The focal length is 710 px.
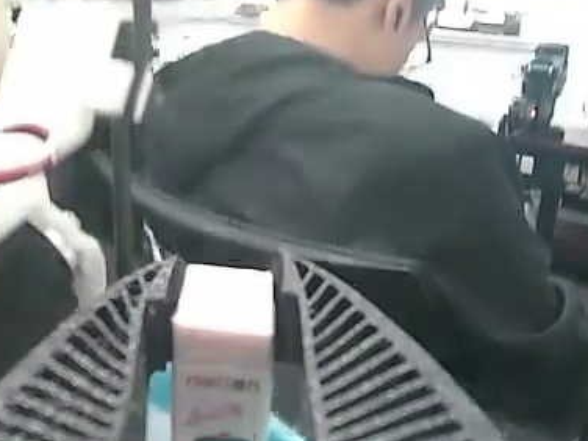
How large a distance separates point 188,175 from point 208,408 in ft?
1.79

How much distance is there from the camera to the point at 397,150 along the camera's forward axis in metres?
0.57

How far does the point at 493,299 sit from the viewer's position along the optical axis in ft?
1.87

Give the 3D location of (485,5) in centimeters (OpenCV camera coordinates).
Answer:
(68.6, -76.9, 250.0)

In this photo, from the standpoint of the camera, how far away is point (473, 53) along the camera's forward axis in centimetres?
252.3

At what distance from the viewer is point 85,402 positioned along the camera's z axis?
9.4 centimetres

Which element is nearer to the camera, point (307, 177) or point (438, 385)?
point (438, 385)

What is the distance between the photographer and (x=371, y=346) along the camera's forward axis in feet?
0.34

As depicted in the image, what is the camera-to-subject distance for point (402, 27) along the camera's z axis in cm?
74.8

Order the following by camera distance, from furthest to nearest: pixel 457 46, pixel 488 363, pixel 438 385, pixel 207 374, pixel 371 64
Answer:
1. pixel 457 46
2. pixel 371 64
3. pixel 488 363
4. pixel 207 374
5. pixel 438 385

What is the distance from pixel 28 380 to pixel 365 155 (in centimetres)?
49.3

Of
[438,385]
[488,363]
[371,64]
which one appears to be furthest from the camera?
[371,64]

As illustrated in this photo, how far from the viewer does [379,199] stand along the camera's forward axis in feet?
1.86

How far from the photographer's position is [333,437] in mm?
90

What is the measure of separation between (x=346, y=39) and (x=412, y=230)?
0.895ft

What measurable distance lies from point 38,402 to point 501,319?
1.696ft

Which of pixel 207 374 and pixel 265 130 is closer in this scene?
pixel 207 374

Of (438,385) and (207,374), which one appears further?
(207,374)

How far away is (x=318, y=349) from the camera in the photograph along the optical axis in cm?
10.5

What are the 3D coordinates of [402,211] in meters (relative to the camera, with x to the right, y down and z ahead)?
(0.086, -0.007, 0.565)

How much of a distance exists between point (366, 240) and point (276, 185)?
0.312 feet

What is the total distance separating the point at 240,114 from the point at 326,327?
547mm

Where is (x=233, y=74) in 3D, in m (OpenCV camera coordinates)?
(-0.059, -0.142, 0.677)
